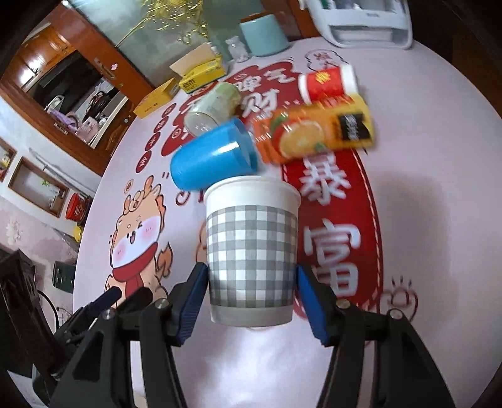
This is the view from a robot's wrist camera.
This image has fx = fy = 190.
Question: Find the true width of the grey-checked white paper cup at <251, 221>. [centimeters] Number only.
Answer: 5.4

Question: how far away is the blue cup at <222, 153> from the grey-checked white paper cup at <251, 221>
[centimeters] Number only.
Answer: 12.4

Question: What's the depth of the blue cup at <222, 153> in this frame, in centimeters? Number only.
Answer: 20.0

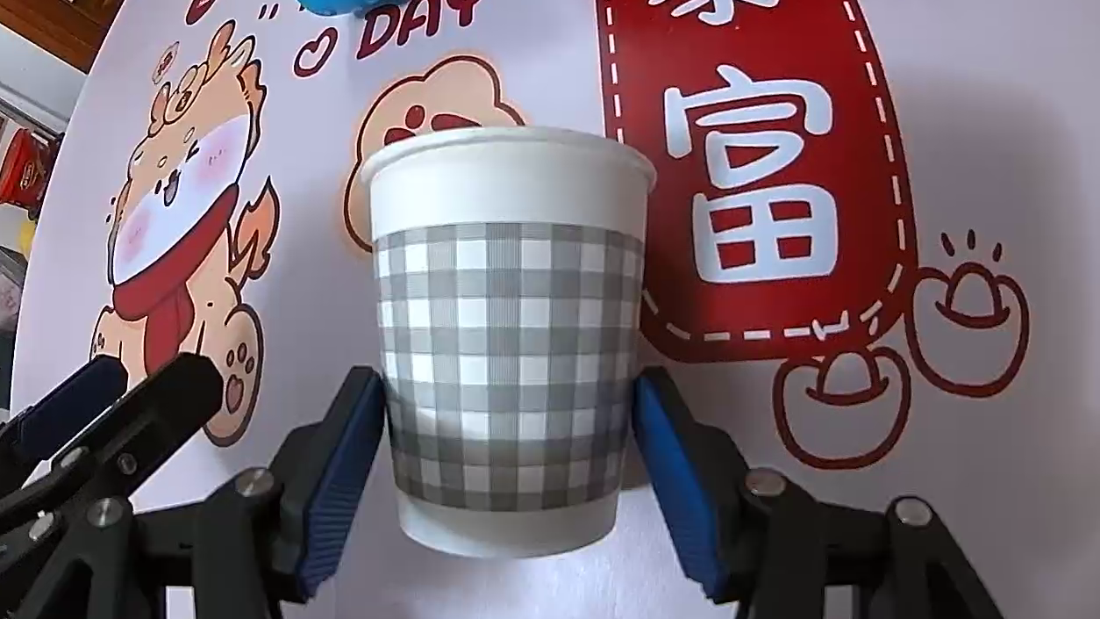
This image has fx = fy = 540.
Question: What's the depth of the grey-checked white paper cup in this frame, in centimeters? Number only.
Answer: 10.0

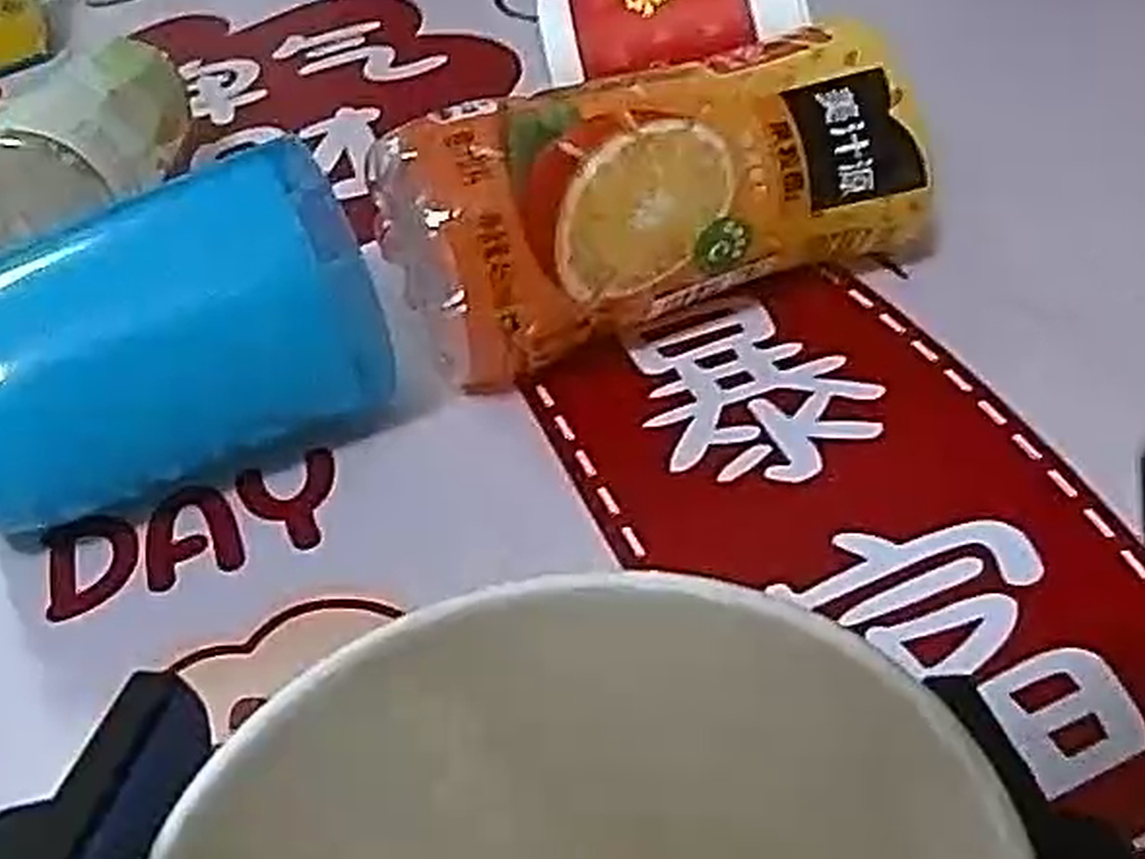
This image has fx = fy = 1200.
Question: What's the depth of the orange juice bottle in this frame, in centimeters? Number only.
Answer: 24.8

